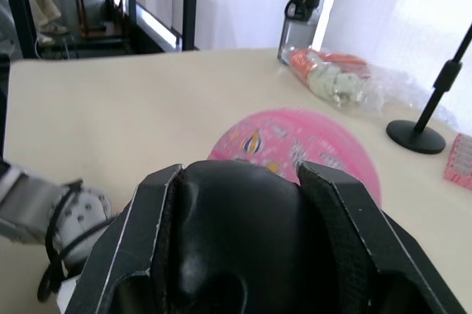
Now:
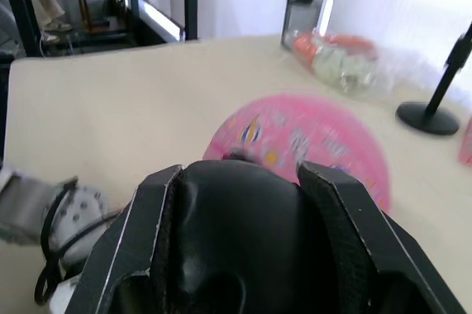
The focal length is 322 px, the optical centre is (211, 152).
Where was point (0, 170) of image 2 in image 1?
[9, 168]
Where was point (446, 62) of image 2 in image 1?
[434, 83]
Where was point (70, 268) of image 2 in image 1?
[73, 268]
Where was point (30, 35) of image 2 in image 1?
[28, 37]
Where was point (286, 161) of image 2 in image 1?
[286, 172]
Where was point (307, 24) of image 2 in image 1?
[304, 40]
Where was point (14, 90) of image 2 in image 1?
[14, 91]
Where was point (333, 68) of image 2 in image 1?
[327, 84]
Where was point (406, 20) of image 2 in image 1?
[397, 42]
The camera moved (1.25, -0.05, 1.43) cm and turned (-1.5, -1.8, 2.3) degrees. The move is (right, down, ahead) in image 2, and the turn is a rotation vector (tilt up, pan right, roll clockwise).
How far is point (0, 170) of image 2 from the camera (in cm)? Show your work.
Match in image 1: (9, 168)
Lens distortion: small
Without the rotation = (9, 168) rotated by (1.5, 1.8, -2.3) degrees = (24, 167)
Shift in x = 24 - 0 = 24 px
Pixels from centre = 24 - 211 = -187 px
Depth = (focal length * move right - pixels from centre * move ahead) / shift = (322 * 1.25 - (-187) * 1.43) / 24 = (402.5 - (-267.41)) / 24 = 669.91 / 24 = 27.9 cm
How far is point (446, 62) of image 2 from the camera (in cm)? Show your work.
Match in image 1: (434, 83)
Lens distortion: small
Without the rotation = (434, 83) rotated by (1.5, 1.8, -2.3) degrees = (448, 63)
Shift in x = 448 - 446 = 2 px, too small to triangulate
Depth ~ 54.0 cm
